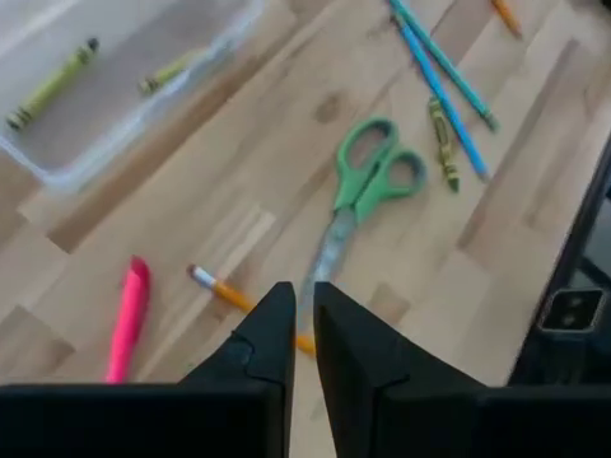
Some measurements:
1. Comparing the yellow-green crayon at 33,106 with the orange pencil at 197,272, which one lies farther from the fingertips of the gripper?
the yellow-green crayon
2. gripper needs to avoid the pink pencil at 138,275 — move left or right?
right
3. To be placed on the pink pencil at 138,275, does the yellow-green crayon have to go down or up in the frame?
down
